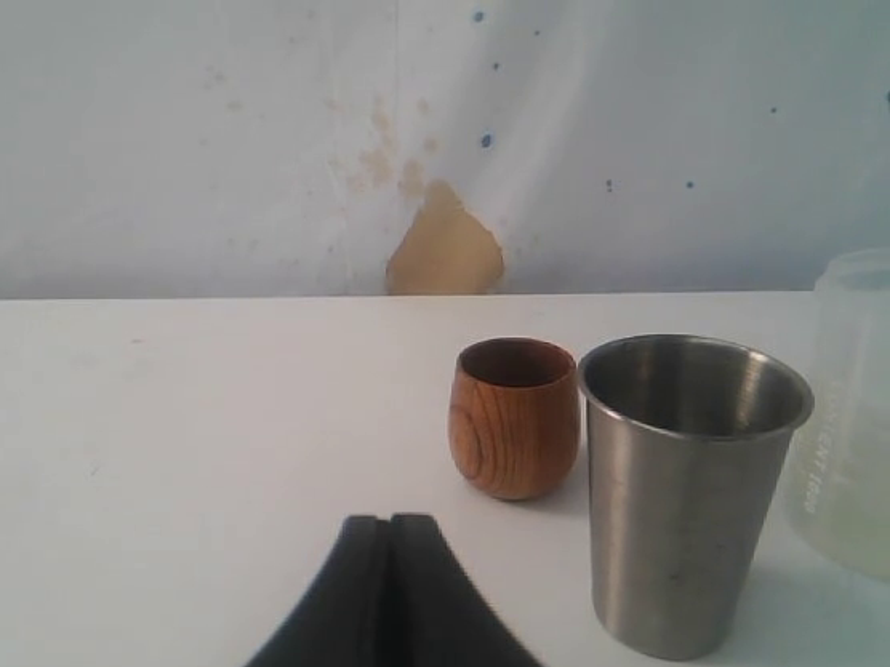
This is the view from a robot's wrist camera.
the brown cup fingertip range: 12 inches
